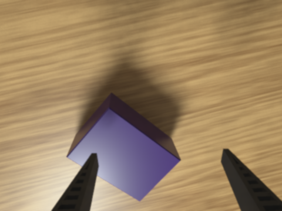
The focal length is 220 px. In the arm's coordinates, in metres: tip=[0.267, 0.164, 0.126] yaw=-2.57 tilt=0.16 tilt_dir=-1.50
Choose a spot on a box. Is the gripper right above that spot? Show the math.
Box: pixel (125, 148)
Where the gripper would land: (149, 118)
Gap right in the picture ≈ -0.021 m
Gap up in the picture ≈ -0.005 m
Picture right, in the arm's axes = (cos(yaw), sin(yaw)) = (cos(-2.57), sin(-2.57)) = (-0.841, -0.541)
Picture up, in the arm's axes = (-sin(yaw), cos(yaw)) = (0.541, -0.841)
Move = gap right × picture right + gap up × picture up = -0.021 × (-0.841, -0.541) + (-0.005) × (0.541, -0.841) = (0.015, 0.016) m
New position = tip + move = (0.267, 0.164) + (0.015, 0.016) = (0.282, 0.180) m
Distance to move = √(0.015² + 0.016²) = 0.022 m
Lined up (within 0.02 m)? 0.022 ≥ 0.02, so no
